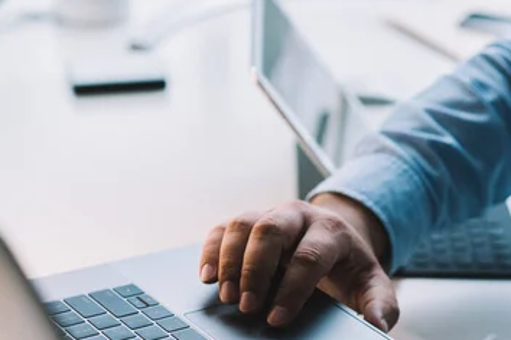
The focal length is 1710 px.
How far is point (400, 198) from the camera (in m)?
1.426
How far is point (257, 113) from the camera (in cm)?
187.0
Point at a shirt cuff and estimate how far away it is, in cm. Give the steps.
Position in the image: (384, 199)
Edges: (351, 162), (419, 241)
Size in pixels = √((419 − 351)² + (241 − 162)²) = 104 px
True size ≈ 8.7 cm
Distance = focal length × true size ÷ size in pixels = 1710 × 8.7 ÷ 104 = 143.0 cm
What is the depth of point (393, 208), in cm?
141.1
